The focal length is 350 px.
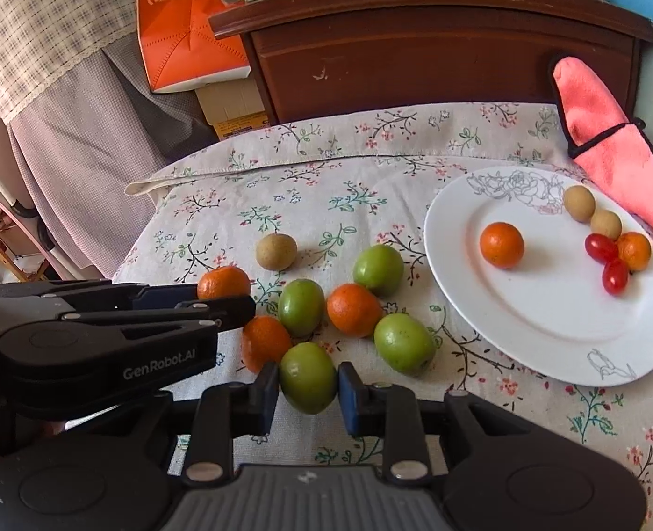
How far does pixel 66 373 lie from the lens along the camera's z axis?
7.2 centimetres

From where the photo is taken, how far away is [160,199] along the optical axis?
432 millimetres

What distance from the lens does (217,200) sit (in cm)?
33.5

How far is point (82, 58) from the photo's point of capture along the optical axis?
346 mm

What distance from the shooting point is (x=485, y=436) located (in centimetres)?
6.3

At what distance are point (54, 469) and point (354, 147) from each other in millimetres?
342

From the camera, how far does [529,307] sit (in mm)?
184

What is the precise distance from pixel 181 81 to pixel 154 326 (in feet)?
1.45

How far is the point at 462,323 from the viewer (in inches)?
7.42

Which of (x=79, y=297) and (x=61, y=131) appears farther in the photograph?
(x=61, y=131)

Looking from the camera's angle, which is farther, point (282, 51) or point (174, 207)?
point (174, 207)

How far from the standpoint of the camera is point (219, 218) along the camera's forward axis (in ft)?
1.01

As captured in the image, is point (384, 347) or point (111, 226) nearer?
point (384, 347)

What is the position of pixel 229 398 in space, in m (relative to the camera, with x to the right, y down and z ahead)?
(-0.027, 0.036, 0.088)

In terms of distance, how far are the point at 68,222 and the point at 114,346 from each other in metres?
0.56

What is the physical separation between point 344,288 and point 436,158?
0.20m

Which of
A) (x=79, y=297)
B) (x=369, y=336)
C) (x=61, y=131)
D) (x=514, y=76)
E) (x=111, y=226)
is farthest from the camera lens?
(x=111, y=226)

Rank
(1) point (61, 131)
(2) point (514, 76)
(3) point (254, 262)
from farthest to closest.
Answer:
(1) point (61, 131)
(2) point (514, 76)
(3) point (254, 262)

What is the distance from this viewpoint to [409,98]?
0.33m

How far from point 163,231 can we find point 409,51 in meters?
0.30

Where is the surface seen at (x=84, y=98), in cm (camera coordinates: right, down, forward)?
(-35.5, -25.9, 38.4)

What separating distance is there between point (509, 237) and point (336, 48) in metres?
0.25

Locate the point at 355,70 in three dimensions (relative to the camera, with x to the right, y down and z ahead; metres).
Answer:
(0.032, -0.200, 0.317)
